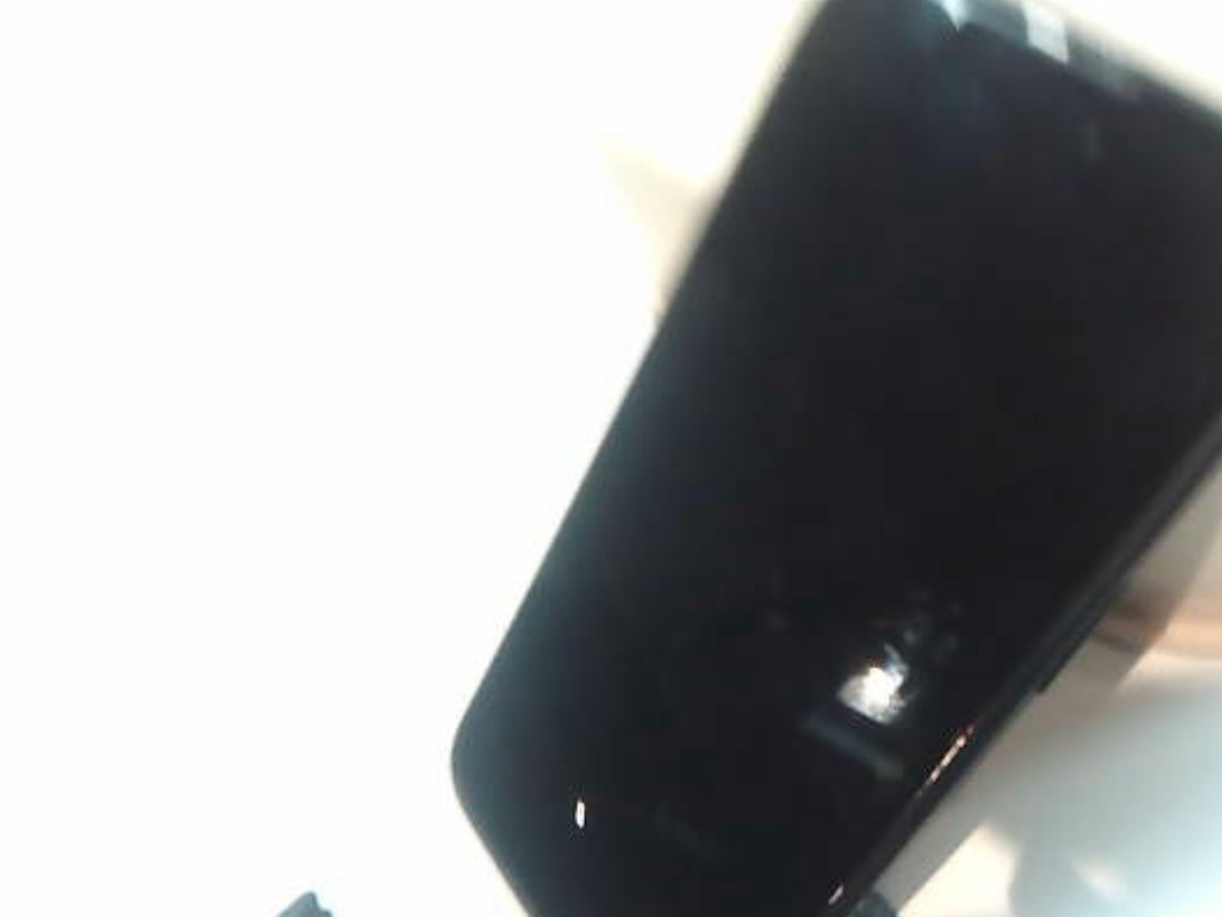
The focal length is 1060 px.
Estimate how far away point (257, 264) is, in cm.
32.5
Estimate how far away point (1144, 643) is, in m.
0.170
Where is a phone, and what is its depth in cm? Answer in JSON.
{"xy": [997, 285], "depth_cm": 12.7}
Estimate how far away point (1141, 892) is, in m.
0.161
